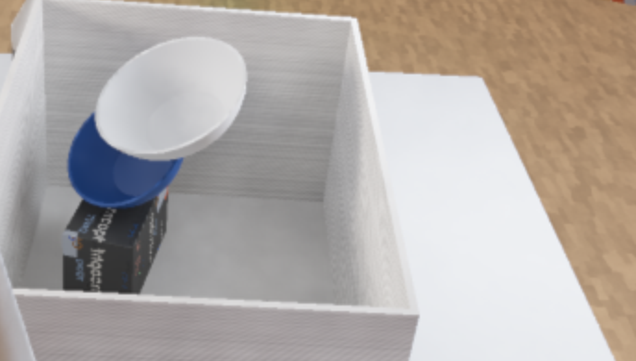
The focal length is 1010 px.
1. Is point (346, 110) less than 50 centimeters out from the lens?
no
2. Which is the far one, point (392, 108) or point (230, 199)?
It's point (392, 108).
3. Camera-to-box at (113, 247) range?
Roughly 86.8 centimeters from the viewpoint.
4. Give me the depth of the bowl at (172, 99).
Around 90.2 centimeters.
